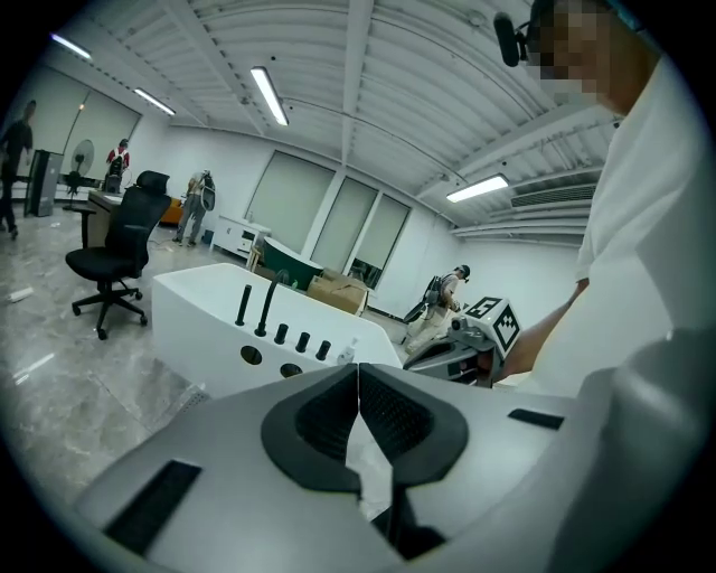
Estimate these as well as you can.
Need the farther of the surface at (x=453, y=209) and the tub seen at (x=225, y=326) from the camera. the surface at (x=453, y=209)
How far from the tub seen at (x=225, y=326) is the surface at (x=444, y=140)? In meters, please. 2.887m
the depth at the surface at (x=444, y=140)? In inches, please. 65.8in
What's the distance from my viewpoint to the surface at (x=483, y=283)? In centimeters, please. 286.9cm
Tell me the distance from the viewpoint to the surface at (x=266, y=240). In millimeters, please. 2855mm
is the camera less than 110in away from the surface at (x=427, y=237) no
